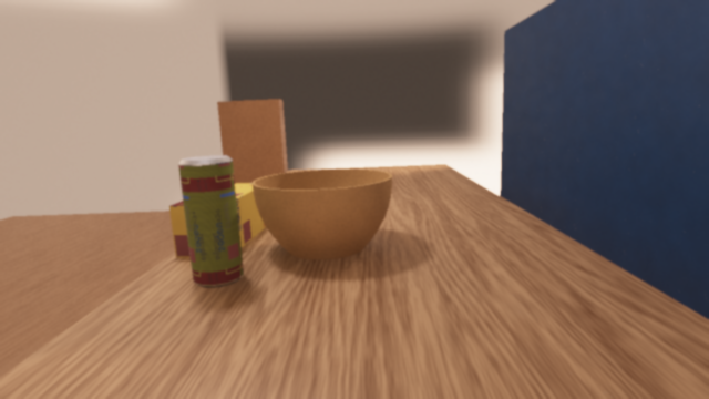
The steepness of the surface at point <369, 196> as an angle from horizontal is 85°.
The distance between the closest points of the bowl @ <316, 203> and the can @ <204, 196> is 0.035 meters.
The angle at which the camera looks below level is 11°.
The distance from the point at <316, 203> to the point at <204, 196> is 0.115 meters.
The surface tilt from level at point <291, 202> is 85°.
